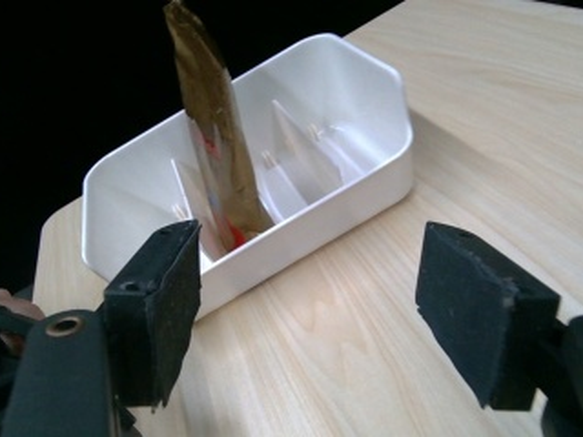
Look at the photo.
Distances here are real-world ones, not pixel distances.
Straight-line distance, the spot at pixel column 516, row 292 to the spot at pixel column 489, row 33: 16.8 inches.
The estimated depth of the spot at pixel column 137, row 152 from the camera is 13.1 inches.
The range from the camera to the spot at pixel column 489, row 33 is 16.2 inches.
